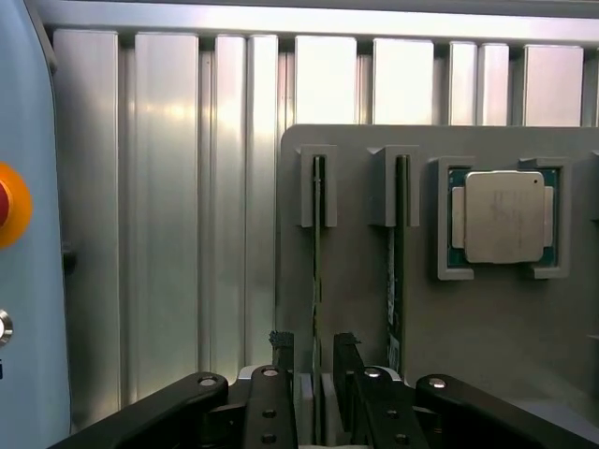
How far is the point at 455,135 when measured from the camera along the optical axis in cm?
18.3

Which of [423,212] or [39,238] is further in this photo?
[423,212]

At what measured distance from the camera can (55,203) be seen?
152 mm

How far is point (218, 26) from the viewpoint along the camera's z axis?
183 millimetres

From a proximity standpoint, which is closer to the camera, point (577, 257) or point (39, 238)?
point (39, 238)

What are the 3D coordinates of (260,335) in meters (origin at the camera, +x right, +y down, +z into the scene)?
(-0.020, 0.055, 0.190)

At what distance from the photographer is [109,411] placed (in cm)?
18.8

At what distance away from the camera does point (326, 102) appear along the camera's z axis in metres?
0.186

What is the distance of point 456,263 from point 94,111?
0.631 ft

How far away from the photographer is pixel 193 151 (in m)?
0.186

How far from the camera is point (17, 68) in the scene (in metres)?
0.143

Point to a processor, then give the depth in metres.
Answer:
(502, 215), 0.170 metres

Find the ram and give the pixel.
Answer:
[319,243]

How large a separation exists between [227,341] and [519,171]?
0.170 meters

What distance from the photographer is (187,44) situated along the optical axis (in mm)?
183

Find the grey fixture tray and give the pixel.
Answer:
(505,355)

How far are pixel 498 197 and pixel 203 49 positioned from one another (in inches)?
6.42

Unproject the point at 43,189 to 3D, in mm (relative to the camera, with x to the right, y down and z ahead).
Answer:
(-104, -16, 148)

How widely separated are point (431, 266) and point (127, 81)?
0.179m
